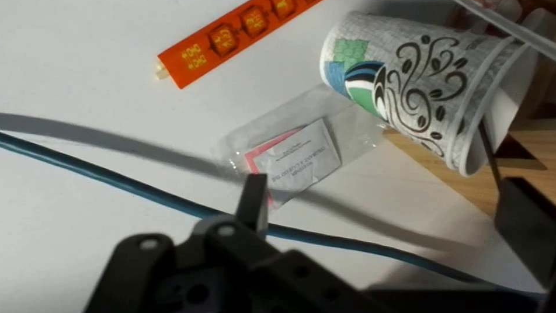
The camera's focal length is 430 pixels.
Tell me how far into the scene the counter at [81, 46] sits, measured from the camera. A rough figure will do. approximately 28 centimetres
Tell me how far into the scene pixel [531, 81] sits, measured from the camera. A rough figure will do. approximately 25 centimetres
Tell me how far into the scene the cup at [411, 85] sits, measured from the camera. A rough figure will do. approximately 25 centimetres
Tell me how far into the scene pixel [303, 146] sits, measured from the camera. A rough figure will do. approximately 33 centimetres
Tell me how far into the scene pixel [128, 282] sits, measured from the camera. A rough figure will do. approximately 10 centimetres
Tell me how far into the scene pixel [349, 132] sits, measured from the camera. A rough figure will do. approximately 35 centimetres
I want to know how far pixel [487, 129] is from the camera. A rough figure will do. approximately 28 centimetres
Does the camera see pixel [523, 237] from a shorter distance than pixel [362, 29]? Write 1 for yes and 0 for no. 1
